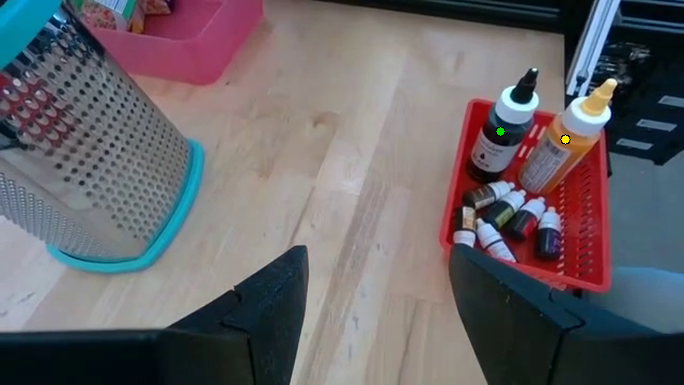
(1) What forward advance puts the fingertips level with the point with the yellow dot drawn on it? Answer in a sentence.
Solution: Moving straight along its axis, the tool tip reaches the level of the point with the yellow dot drawn on it after 16.2 cm.
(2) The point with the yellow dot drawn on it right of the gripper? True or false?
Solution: True
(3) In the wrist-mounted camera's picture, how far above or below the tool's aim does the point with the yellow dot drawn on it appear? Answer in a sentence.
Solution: Measured in the wrist cam image, the point with the yellow dot drawn on it's vertical distance from the end effector's aim line is 0.7 cm up.
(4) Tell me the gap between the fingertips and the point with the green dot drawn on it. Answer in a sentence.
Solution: The gap from the gripper tips to the point with the green dot drawn on it is around 20.5 cm.
